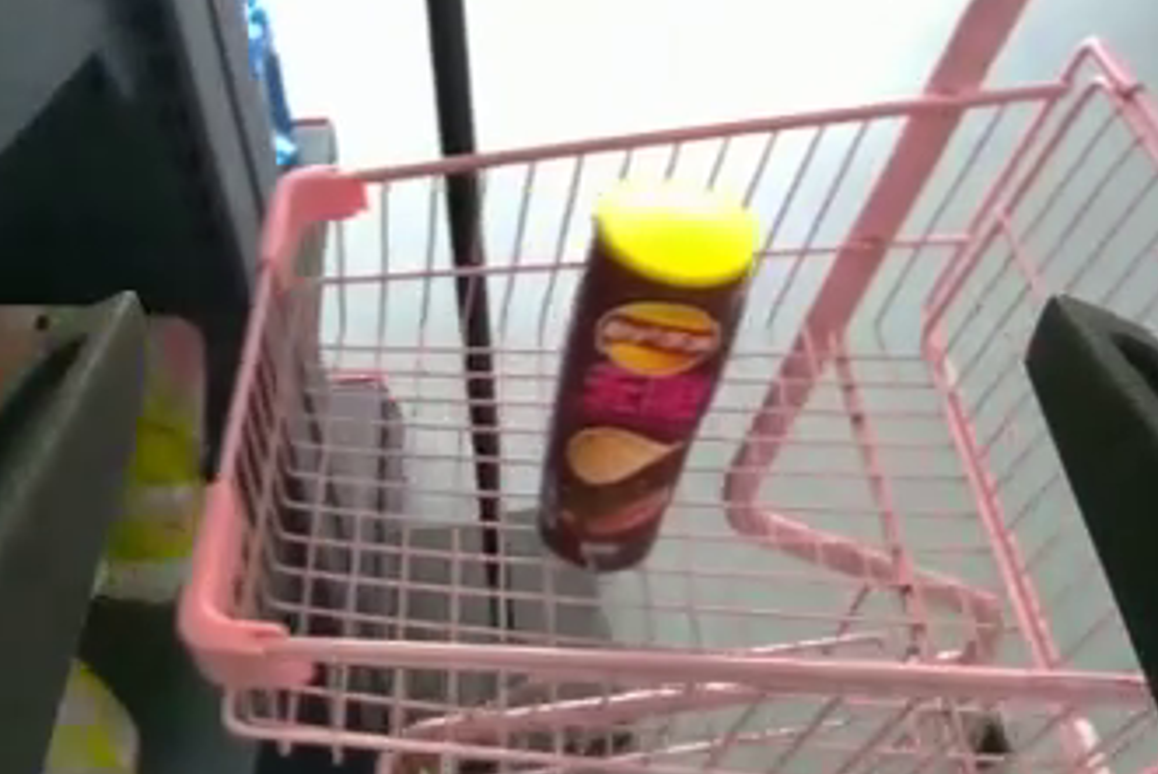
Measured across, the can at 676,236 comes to 61 millimeters.
